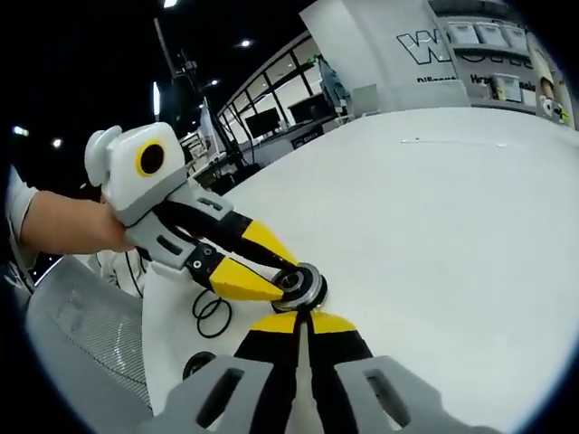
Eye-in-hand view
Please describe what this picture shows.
The picture shows two grippers with yellow-tipped fingers meeting at a small round metallic object above a white table, with an office-like room in the background.
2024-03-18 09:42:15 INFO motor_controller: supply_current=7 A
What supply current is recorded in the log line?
7 A
distance from camera to pixel <300, 68>? Spell it out.
Two hundred seventy-six centimetres.
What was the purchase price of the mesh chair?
The price of the chair cannot be determined from the photograph.
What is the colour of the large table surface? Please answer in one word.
White
how far away is the point at <307, 285> from the camera in this shot
Spell it out.
Twelve centimetres.
